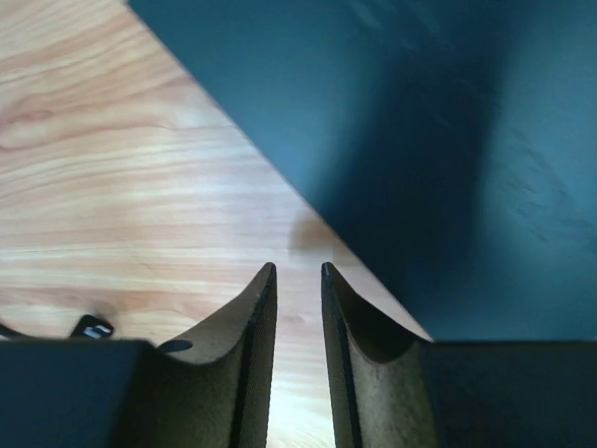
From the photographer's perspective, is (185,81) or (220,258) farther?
(220,258)

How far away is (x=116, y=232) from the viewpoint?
0.617ft

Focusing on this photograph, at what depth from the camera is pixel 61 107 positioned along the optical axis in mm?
166

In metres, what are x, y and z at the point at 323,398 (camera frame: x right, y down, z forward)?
(0.012, 0.086, 0.192)

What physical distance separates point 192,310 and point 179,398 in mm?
161

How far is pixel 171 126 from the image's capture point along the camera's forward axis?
0.152 meters

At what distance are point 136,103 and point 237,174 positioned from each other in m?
0.048

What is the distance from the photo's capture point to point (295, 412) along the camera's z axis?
20.4cm

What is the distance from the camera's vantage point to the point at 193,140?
15.2 centimetres

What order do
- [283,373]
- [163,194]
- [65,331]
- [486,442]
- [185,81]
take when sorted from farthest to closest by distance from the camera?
[65,331] → [283,373] → [163,194] → [185,81] → [486,442]

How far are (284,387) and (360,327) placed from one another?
12.7 centimetres

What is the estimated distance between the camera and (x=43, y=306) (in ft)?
0.780

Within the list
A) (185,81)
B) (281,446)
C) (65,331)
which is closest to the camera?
(185,81)

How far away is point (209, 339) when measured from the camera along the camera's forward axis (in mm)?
79

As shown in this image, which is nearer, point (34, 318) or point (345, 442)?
point (345, 442)

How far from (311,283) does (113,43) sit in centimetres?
11.9

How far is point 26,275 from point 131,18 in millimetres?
170

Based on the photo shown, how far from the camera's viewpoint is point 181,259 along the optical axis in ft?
0.597

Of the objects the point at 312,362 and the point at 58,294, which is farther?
the point at 58,294

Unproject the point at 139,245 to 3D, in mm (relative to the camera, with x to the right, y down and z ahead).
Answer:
(-75, 10, 187)

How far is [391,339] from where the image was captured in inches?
3.08

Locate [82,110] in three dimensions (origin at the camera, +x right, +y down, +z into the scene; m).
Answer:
(-0.090, -0.047, 0.163)

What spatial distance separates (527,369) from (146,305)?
0.658ft
